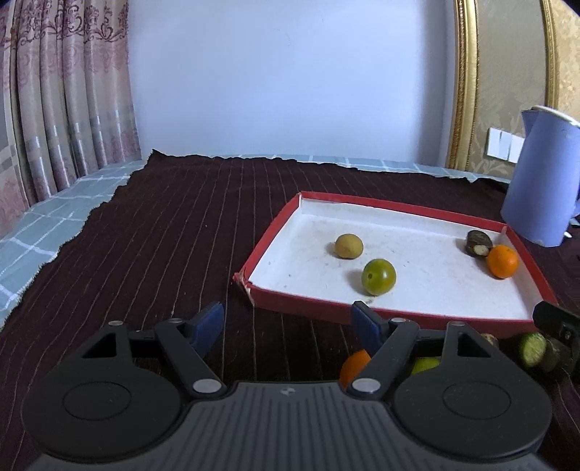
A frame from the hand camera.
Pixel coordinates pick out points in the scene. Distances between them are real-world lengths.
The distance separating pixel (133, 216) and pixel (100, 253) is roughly 10.2cm.
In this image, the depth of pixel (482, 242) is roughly 27.7cm.
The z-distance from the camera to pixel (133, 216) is 39.0cm.
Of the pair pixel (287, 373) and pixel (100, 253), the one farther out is pixel (100, 253).
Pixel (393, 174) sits 53.0cm from the camera.
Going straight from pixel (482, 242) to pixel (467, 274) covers 5.4cm.
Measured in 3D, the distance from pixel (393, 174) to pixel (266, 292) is 43.8cm.
